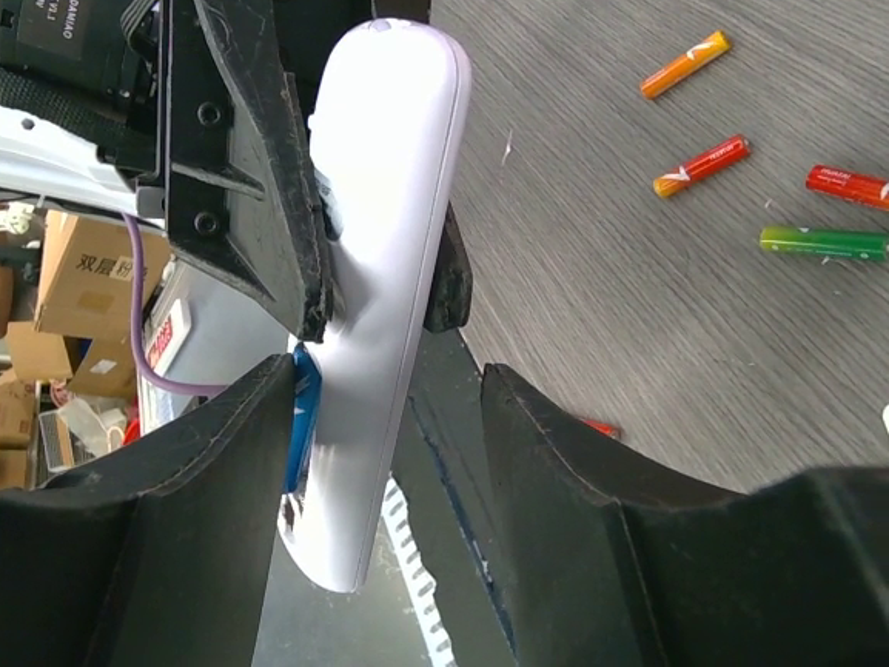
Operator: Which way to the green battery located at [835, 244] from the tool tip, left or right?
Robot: right
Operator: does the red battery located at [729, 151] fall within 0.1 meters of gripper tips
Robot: no
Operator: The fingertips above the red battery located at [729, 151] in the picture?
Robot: no
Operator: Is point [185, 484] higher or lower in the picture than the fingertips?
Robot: lower
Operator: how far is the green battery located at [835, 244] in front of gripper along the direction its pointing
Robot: 0.078 meters
